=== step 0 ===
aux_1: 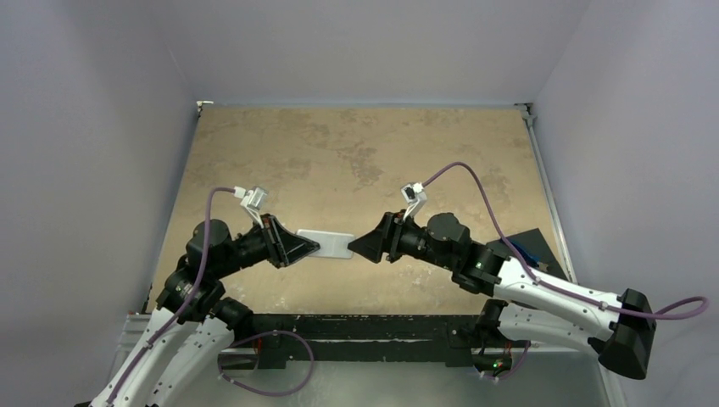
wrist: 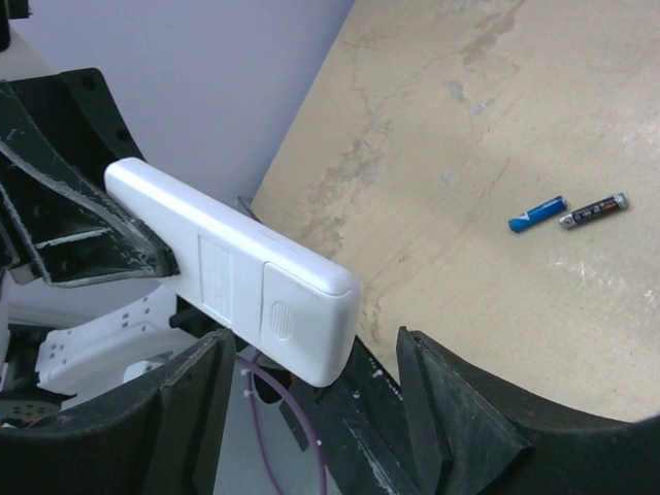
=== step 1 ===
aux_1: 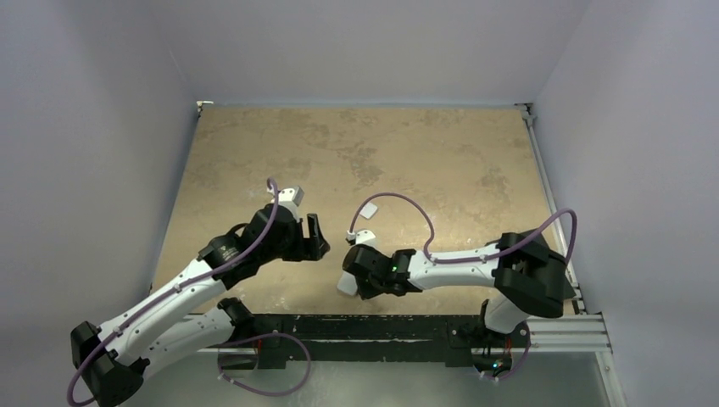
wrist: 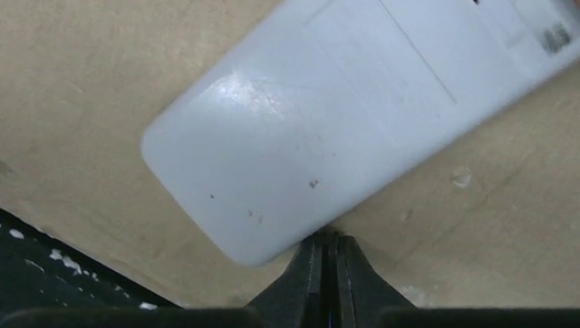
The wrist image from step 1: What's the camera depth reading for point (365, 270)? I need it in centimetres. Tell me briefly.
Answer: I'd say 10.5cm.
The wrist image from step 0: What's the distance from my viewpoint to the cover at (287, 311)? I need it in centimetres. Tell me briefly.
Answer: Approximately 16.4cm.
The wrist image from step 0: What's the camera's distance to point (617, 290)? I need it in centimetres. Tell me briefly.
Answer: That's 29.0cm.
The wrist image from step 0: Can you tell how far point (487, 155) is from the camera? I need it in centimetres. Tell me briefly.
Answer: Approximately 39.8cm.
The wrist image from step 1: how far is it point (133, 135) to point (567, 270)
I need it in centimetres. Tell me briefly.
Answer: About 14.3cm apart.
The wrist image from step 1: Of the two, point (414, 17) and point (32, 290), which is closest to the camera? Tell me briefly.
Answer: Point (414, 17) is nearer the lens.
